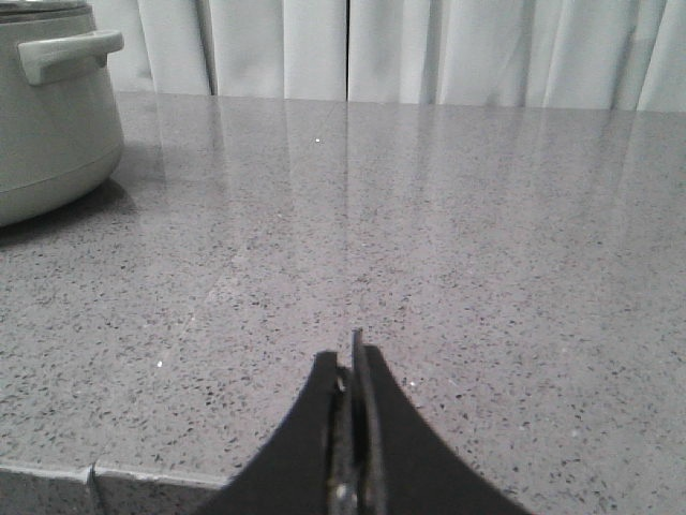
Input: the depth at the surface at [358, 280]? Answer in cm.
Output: Approximately 31.1cm.
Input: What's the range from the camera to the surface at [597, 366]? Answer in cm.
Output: Approximately 24.6cm.
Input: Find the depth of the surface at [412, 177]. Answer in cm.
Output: Approximately 47.2cm.
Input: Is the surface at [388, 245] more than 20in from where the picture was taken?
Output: No.
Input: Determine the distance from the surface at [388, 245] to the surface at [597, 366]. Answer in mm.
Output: Approximately 148mm.
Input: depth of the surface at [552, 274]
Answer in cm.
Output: Approximately 32.1cm.
